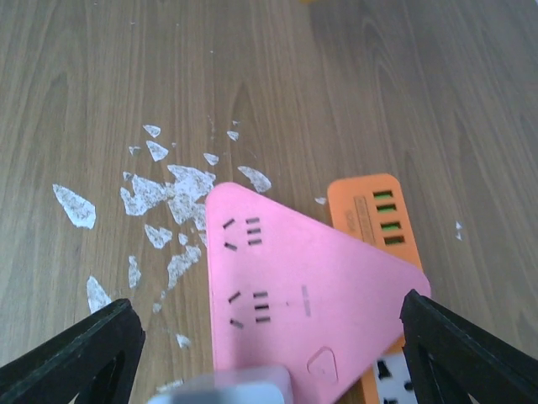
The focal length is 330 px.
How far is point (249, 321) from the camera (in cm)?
17.2
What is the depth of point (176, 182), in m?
0.227
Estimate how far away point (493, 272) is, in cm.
26.7
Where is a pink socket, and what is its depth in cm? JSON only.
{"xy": [294, 287], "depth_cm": 17.7}
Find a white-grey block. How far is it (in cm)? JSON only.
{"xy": [228, 391], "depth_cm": 11.4}
